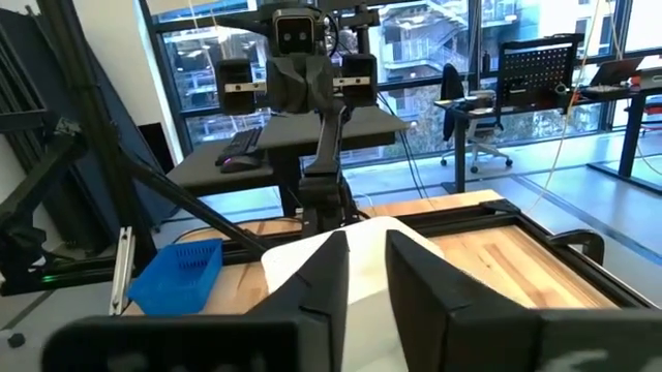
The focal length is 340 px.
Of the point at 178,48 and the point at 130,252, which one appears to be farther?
the point at 178,48

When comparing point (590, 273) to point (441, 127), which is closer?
point (590, 273)

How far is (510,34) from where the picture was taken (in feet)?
10.818

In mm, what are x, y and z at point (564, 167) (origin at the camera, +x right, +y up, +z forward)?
(2110, 164, 3101)

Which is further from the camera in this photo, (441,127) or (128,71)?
(441,127)

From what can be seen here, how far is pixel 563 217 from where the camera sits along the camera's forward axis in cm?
229.2

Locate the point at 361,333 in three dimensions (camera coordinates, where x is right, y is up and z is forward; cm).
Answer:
(2.5, -15.5, 35.1)

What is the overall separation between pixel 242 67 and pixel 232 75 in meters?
0.015

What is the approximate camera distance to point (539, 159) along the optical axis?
10.997 ft

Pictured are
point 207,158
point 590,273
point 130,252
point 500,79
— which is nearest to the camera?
point 590,273

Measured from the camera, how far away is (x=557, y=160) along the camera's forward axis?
10.605ft

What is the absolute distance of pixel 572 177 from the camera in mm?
2912

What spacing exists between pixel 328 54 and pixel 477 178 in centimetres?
299.2

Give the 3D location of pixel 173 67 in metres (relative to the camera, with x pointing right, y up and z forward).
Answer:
(-1.640, 1.176, 3.321)

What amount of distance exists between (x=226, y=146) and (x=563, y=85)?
2.029 m

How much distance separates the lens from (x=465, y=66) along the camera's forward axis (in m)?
3.432

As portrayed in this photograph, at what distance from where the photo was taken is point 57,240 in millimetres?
2663

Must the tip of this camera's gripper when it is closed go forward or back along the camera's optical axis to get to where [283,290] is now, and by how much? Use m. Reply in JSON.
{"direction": "back", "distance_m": 0.043}

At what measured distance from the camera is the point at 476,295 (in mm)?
64

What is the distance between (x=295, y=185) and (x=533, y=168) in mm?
2951

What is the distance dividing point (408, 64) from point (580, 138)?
2.103 meters

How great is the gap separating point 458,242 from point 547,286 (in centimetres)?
16.6

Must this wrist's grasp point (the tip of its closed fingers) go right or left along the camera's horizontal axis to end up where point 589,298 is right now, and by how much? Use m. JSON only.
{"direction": "right", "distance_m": 0.335}

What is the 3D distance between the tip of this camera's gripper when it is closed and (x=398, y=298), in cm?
2.4

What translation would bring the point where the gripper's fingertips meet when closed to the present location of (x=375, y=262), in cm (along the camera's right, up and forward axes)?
(4.0, -8.3, 33.0)

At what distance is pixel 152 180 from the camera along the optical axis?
584 millimetres

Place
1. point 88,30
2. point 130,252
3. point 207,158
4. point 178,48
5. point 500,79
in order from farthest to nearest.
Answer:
1. point 178,48
2. point 88,30
3. point 500,79
4. point 207,158
5. point 130,252
